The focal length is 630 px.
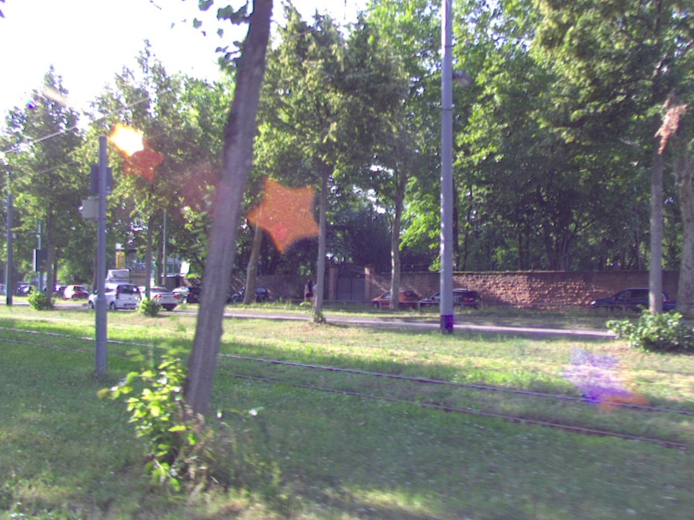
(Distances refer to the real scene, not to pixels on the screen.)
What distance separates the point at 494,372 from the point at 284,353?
15.5ft

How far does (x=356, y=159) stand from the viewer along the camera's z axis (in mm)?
18037

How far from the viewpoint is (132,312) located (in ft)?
103

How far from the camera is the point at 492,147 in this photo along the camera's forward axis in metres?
23.0

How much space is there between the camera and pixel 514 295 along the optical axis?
4003 centimetres

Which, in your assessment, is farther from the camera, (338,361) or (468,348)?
(468,348)

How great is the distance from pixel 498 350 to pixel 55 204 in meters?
25.3

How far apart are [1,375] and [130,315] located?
20.2 metres

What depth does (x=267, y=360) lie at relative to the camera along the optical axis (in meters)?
11.7

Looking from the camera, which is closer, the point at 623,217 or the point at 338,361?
the point at 338,361

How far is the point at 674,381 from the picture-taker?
870 cm

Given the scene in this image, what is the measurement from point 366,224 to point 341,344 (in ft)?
159

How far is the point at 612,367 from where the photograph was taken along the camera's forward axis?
10.5 meters

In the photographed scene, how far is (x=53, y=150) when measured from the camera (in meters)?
30.9

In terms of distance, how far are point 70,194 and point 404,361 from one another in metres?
24.7

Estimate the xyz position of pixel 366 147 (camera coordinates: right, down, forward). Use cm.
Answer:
(60, -325, 1879)

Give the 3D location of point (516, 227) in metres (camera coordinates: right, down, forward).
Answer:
(10.40, -1.96, 38.36)

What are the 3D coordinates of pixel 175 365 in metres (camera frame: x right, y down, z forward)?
(-3.07, 1.83, 11.29)

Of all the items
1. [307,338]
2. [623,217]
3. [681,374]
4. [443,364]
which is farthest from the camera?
[623,217]

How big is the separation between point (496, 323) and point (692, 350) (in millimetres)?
12693

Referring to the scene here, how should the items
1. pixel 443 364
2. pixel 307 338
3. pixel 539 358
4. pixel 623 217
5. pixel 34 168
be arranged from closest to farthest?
pixel 443 364 → pixel 539 358 → pixel 307 338 → pixel 34 168 → pixel 623 217

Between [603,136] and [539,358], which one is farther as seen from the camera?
[603,136]

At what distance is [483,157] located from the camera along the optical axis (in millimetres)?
22701
